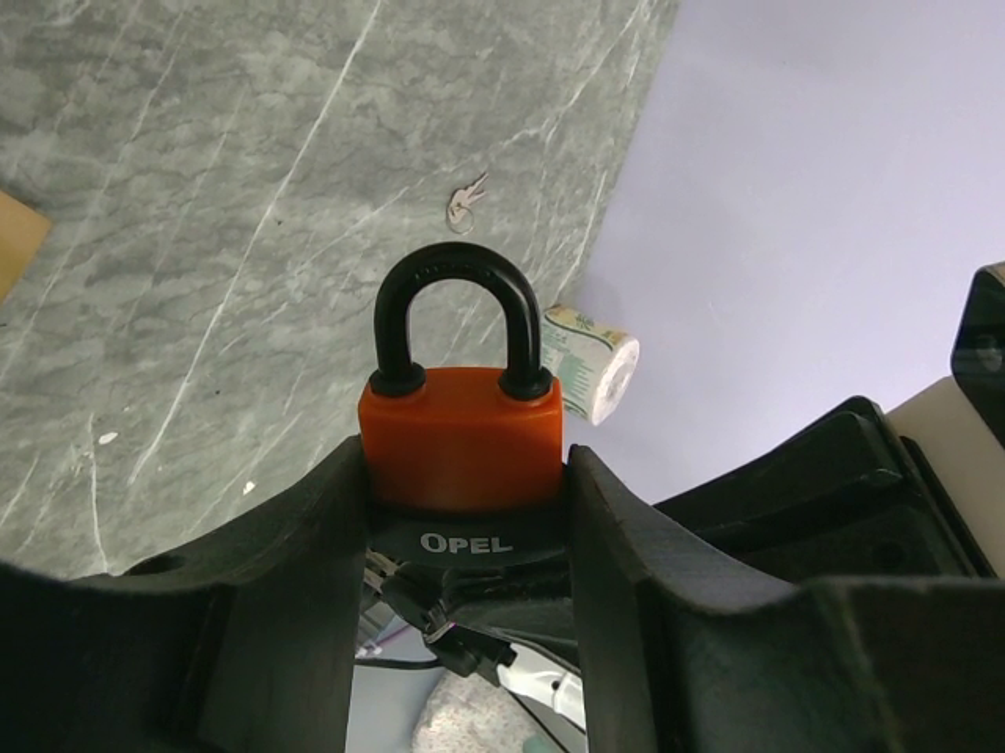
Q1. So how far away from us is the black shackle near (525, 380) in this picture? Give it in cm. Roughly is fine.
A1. 12 centimetres from the camera.

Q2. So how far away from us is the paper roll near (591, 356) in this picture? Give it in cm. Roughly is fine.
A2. 60 centimetres from the camera.

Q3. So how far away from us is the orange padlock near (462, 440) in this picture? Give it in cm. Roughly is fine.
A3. 12 centimetres from the camera.

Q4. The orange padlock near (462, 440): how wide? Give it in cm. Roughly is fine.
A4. It's about 4 centimetres across.

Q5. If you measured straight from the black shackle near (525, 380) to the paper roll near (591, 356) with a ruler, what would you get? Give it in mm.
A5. About 487 millimetres apart.

